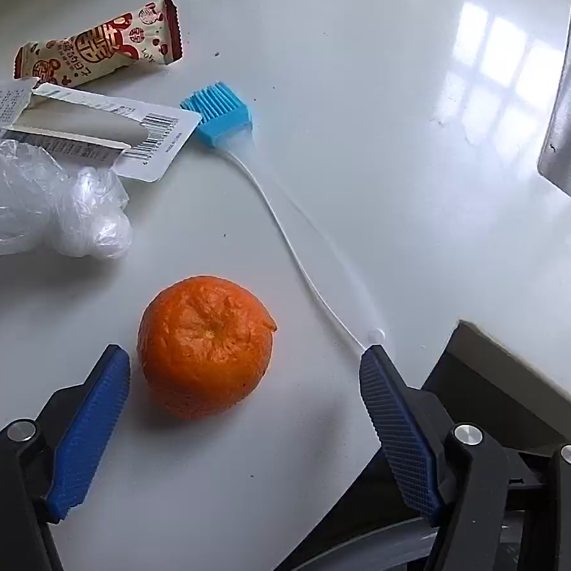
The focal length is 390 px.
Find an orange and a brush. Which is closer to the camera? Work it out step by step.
Orange: at (206, 344), depth ≈ 11.1 cm
Brush: at (222, 118), depth ≈ 18.2 cm
Comparison: 11.1 < 18.2
Closer to the camera: orange
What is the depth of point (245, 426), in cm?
13.0
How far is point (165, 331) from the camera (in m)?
0.111
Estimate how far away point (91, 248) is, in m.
0.150
